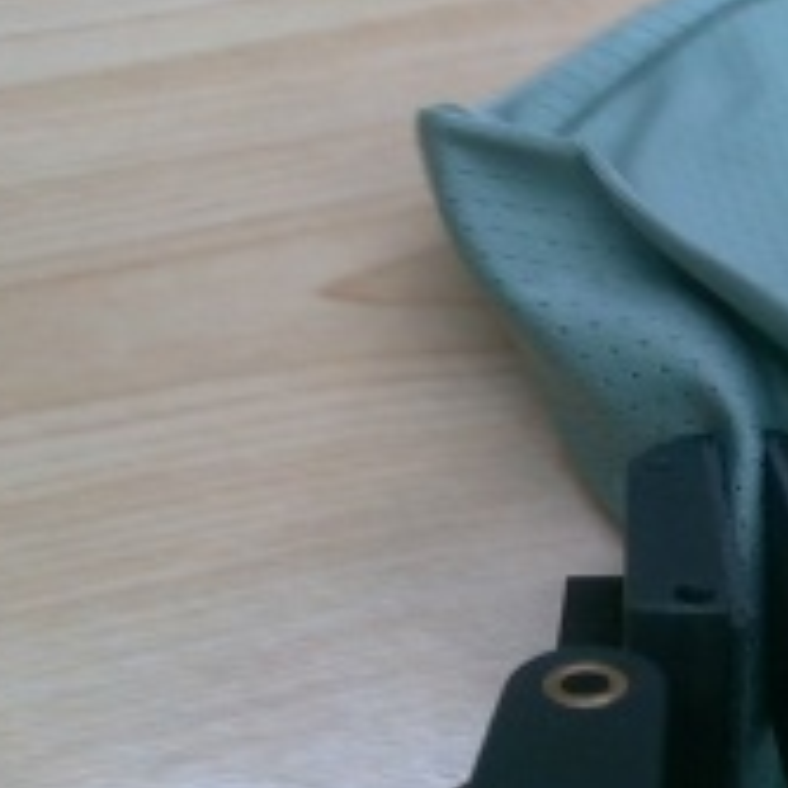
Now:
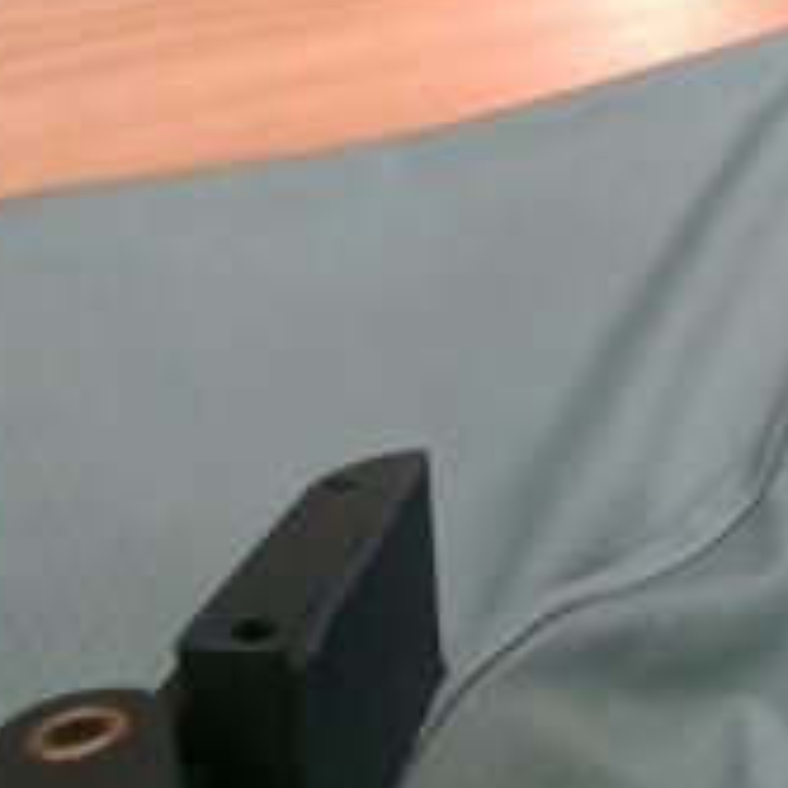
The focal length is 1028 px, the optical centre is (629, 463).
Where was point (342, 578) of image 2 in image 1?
on the gripper
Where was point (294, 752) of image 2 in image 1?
on the gripper
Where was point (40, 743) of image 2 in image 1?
on the gripper
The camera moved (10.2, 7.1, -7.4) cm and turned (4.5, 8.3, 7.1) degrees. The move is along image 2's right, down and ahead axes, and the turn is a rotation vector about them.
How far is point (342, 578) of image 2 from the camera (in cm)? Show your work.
Match in image 1: it moves with the camera, so can't triangulate
Depth ≈ 7.7 cm
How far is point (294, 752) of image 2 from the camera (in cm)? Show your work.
Match in image 1: it moves with the camera, so can't triangulate
Depth ≈ 6.8 cm
